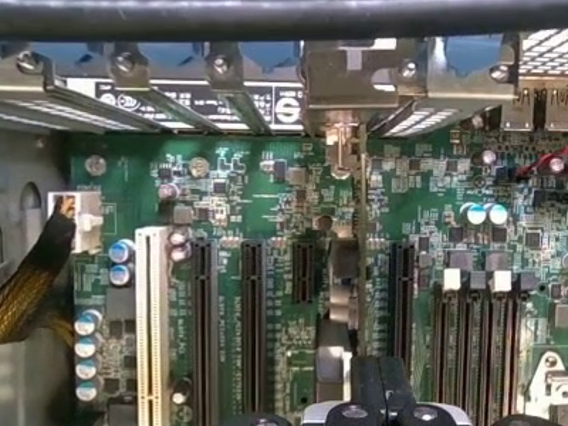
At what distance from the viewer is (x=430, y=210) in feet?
0.759

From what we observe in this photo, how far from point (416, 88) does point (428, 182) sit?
0.376ft

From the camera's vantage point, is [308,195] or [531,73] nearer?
[531,73]

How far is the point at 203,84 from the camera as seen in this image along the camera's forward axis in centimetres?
12.8

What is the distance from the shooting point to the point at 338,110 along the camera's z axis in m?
0.123

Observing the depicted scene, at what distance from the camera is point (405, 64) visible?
0.120 metres

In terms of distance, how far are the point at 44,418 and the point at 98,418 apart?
2.0 cm

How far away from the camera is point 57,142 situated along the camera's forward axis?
23.8cm

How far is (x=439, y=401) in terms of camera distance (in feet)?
0.762

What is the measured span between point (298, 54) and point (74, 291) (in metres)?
0.166

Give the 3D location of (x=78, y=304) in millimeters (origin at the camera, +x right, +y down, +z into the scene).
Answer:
(-85, 38, 239)

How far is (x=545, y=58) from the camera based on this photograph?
0.155 m

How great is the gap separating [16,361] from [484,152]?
194mm

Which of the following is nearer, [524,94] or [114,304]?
[524,94]

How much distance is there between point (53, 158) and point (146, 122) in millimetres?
61

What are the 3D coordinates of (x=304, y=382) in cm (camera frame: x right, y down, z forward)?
(0.9, 7.3, 23.7)

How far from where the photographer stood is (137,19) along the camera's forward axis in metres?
0.080

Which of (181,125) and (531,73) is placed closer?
(531,73)

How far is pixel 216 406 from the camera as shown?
0.234 metres

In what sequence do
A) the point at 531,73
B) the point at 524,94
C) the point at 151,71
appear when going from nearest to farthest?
the point at 151,71, the point at 531,73, the point at 524,94

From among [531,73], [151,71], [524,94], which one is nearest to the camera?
[151,71]

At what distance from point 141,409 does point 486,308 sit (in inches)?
5.77

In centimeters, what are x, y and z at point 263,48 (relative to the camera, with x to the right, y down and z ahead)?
(-0.4, -3.2, 11.1)
